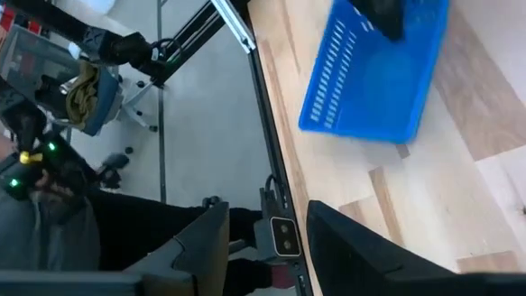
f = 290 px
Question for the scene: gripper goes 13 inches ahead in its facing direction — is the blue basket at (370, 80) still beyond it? no
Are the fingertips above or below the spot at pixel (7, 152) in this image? below
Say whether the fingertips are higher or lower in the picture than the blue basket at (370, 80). lower
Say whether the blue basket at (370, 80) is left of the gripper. no
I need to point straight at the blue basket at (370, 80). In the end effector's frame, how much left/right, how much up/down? right: 5.5 inches / up: 1.1 inches
